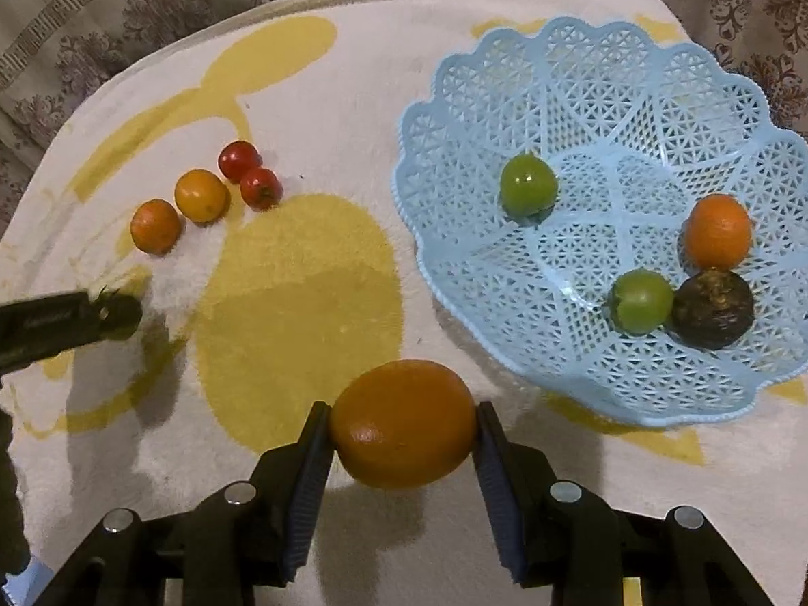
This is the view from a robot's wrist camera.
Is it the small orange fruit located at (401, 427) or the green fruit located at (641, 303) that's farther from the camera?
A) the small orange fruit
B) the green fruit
B)
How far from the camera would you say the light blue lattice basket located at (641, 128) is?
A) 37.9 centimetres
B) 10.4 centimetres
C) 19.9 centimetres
C)
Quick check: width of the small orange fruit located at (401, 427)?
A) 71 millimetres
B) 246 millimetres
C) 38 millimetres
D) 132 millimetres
C)
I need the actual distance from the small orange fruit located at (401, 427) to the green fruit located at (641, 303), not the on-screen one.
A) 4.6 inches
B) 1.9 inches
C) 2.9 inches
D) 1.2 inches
A)
